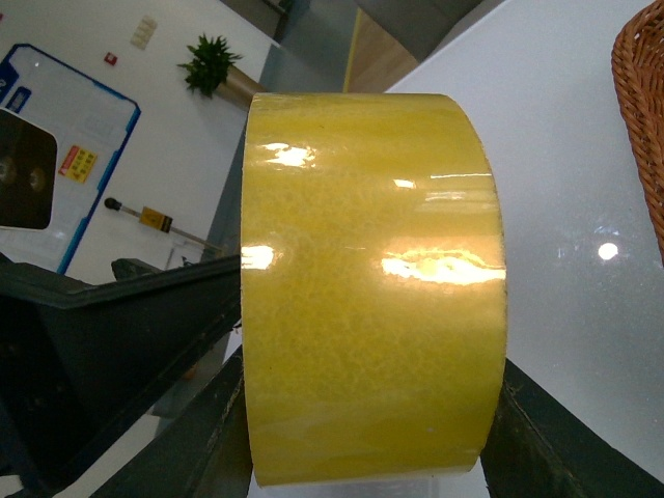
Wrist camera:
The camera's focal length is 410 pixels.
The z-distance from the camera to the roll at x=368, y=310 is 73 mm.
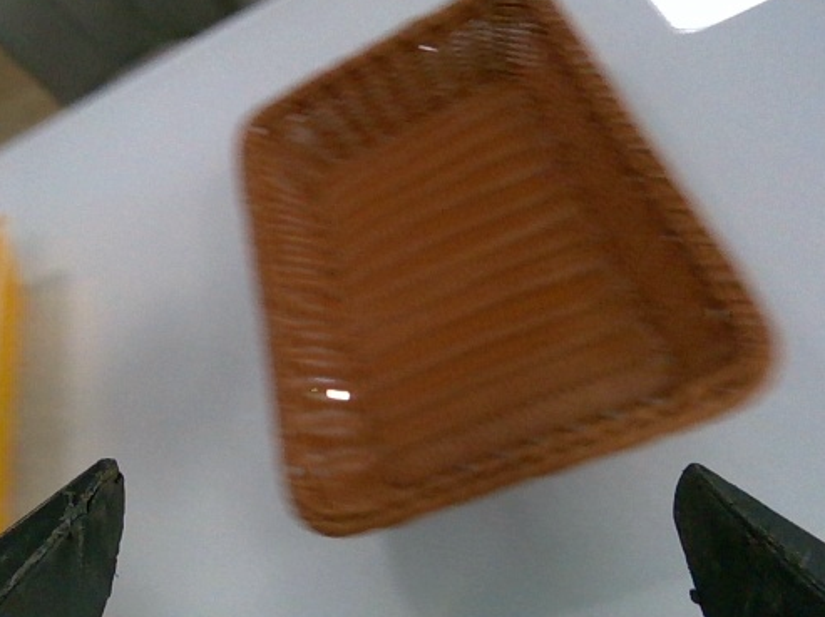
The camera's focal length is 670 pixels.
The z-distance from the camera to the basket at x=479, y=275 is 421 mm.
